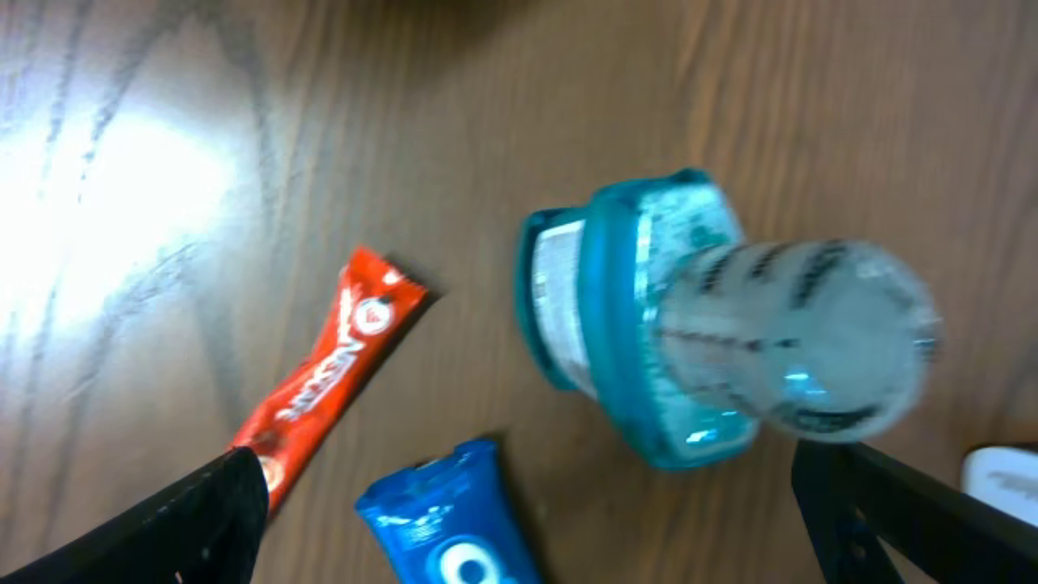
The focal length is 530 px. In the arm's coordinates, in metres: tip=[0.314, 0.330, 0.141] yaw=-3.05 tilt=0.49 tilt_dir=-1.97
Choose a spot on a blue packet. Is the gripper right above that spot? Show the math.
Blue packet: pixel (433, 510)
Spot straight below the gripper: (436, 366)
Gap right in the image: about -0.003 m
Gap up in the image: about -0.056 m
Image right, in the arm's axes = (cos(yaw), sin(yaw)) = (cos(-3.05), sin(-3.05)) = (-0.996, -0.091)
Image up, in the arm's axes = (-sin(yaw), cos(yaw)) = (0.091, -0.996)
Move = gap right * image right + gap up * image up = -0.003 * (-0.996, -0.091) + (-0.056) * (0.091, -0.996) = (-0.002, 0.056) m
Goal = tip + move = (0.314, 0.330) + (-0.002, 0.056) = (0.312, 0.386) m
Distance to move = sqrt((-0.002)^2 + 0.056^2) = 0.056 m
Lined up (within 0.02 m)? 0.056 >= 0.02, so no
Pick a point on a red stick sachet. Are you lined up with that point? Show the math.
Red stick sachet: pixel (286, 429)
Spot straight below the gripper: (436, 366)
Gap right in the image: about -0.062 m
Gap up in the image: about -0.023 m
Image right, in the arm's axes = (cos(yaw), sin(yaw)) = (cos(-3.05), sin(-3.05)) = (-0.996, -0.091)
Image up, in the arm's axes = (-sin(yaw), cos(yaw)) = (0.091, -0.996)
Move = gap right * image right + gap up * image up = -0.062 * (-0.996, -0.091) + (-0.023) * (0.091, -0.996) = (0.060, 0.029) m
Goal = tip + move = (0.314, 0.330) + (0.060, 0.029) = (0.374, 0.359) m
Distance to move = sqrt(0.060^2 + 0.029^2) = 0.067 m
Lined up (within 0.02 m)? 0.067 >= 0.02, so no
